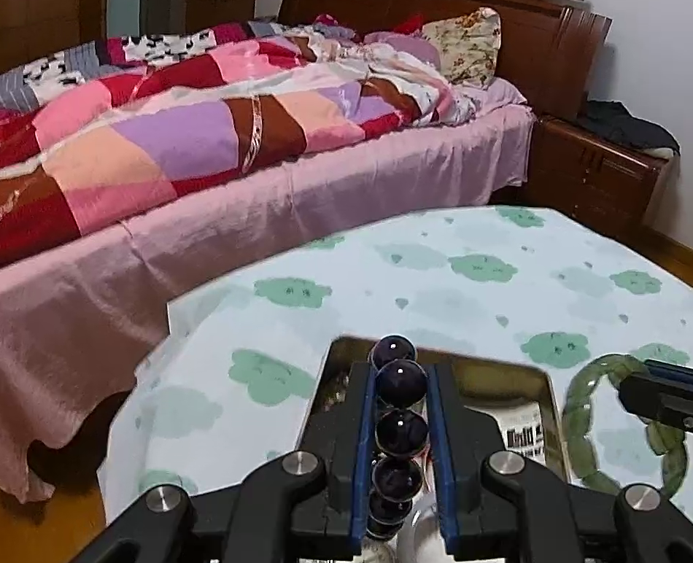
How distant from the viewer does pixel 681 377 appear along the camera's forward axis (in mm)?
144

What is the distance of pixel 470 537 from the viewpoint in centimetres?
6.5

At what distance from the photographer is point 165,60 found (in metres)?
1.614

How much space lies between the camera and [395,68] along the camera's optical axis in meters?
1.394

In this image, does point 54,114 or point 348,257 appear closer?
point 348,257

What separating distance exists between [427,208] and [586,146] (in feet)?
2.345

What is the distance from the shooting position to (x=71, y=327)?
2.203 feet

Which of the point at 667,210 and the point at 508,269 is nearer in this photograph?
the point at 508,269

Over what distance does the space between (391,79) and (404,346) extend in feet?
4.519

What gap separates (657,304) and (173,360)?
1.517 ft

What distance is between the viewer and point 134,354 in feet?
2.545

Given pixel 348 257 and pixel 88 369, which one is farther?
pixel 88 369

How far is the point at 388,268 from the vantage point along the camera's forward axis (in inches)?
16.64

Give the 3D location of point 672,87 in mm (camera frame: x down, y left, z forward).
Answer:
(-786, -1306, 1338)

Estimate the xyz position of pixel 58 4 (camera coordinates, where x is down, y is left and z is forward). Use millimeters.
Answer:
(-1729, 1946, 2053)

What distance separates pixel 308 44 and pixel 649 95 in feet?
4.587

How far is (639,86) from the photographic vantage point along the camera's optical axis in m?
1.446
